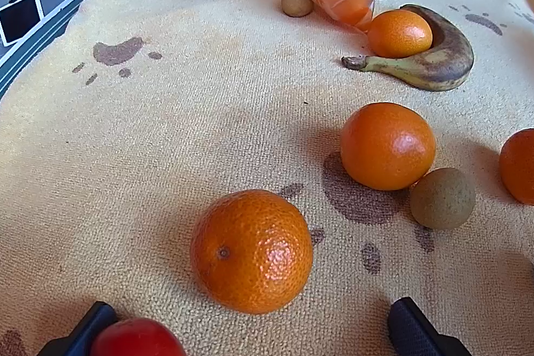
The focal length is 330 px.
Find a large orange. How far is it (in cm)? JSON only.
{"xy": [251, 250], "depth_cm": 9.3}
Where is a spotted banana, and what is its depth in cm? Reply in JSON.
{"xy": [434, 63], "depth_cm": 17.1}
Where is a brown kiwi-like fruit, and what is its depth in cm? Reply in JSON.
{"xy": [442, 198], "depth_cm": 11.6}
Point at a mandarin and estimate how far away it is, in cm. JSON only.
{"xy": [530, 166], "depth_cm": 11.9}
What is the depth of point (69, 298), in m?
0.114
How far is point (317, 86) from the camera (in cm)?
18.4
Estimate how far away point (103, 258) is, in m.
0.126
